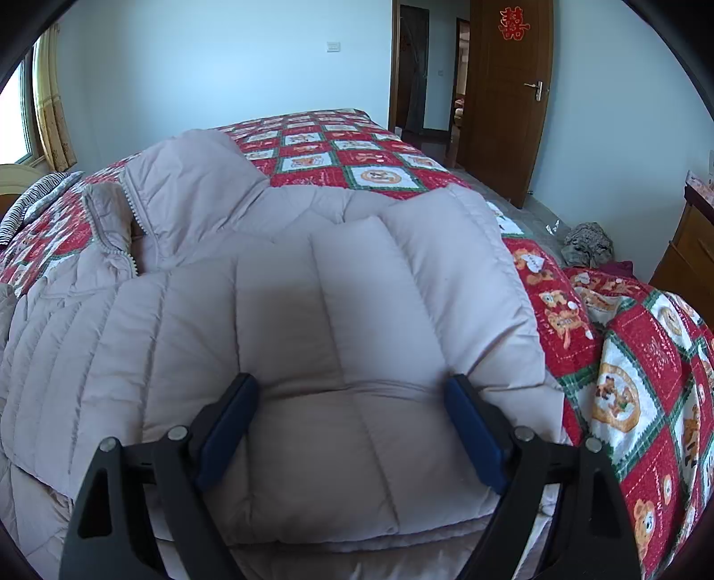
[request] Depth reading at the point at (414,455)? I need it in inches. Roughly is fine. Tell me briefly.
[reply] The camera is separated from the point at (414,455) by 4 in.
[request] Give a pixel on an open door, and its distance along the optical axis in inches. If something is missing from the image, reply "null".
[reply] (505,97), 53 in
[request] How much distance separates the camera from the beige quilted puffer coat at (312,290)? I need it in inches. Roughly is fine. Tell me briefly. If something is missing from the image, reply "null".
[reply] The camera sees the beige quilted puffer coat at (312,290) at a depth of 6 in.
